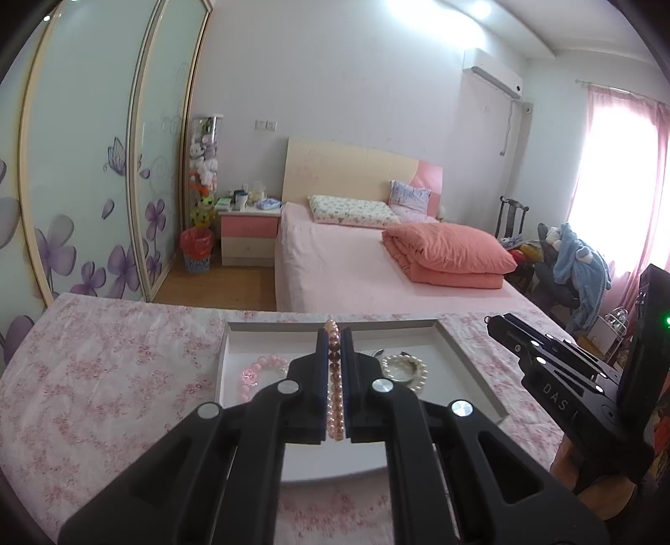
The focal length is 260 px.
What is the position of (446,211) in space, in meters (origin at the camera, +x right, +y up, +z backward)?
(1.212, 0.668, -2.531)

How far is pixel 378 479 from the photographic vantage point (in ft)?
0.62

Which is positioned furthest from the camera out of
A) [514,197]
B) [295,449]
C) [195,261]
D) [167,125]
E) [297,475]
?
[514,197]

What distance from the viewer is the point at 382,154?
2.05 m

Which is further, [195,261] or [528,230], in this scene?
[528,230]

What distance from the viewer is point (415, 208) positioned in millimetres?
2164

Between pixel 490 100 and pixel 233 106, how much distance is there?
2.63 metres

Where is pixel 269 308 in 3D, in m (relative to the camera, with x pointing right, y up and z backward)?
(-0.402, -0.219, -1.565)

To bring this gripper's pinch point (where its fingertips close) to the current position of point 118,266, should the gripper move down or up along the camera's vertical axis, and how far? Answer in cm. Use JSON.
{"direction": "up", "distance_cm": 7.2}

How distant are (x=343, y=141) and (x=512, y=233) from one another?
1.98 m

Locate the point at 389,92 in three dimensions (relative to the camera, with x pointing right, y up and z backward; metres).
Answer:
(0.492, 1.603, -1.825)

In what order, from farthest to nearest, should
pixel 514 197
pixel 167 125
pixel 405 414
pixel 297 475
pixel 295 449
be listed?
pixel 514 197
pixel 167 125
pixel 295 449
pixel 297 475
pixel 405 414

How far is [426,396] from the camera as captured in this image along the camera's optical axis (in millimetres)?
291

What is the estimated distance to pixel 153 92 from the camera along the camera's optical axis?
934mm

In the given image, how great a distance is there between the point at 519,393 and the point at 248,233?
1.86m

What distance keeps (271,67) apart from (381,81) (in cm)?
94.2

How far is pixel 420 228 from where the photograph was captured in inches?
53.70

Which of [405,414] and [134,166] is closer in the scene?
[405,414]

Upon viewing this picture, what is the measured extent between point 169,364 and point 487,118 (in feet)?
10.47

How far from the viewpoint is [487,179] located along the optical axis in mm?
2449

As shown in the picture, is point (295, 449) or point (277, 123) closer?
point (295, 449)

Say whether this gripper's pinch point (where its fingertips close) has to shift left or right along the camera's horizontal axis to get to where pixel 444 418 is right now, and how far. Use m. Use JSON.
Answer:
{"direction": "right", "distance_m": 0.035}

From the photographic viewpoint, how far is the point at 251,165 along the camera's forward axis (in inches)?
75.66

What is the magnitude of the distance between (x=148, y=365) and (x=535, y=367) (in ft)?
1.26

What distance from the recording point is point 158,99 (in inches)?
40.57

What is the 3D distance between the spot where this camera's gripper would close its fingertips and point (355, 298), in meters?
0.92

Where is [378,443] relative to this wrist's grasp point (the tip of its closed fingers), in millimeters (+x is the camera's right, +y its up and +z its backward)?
(48, -146, -98)
